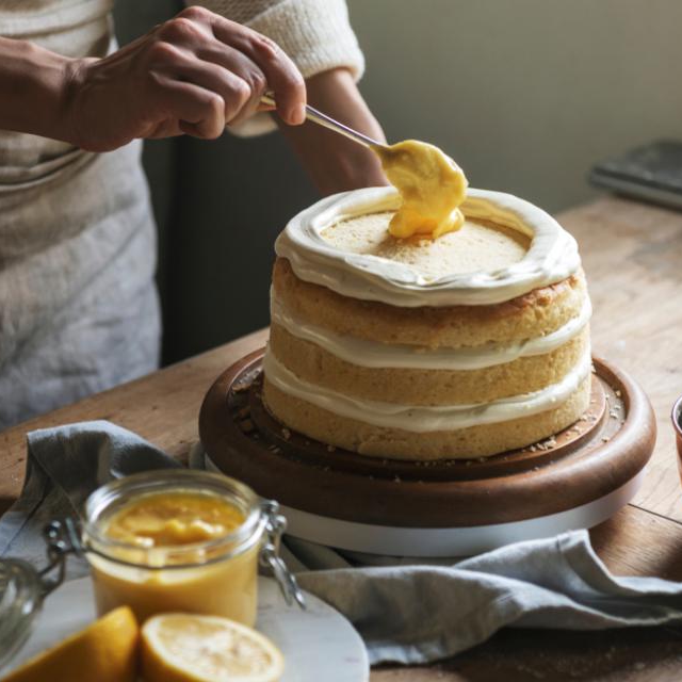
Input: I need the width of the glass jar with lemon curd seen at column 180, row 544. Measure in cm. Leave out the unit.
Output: 8.8
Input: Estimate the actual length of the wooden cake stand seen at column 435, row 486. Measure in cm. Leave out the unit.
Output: 21.8
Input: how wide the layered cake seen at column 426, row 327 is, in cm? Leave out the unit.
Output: 15.9
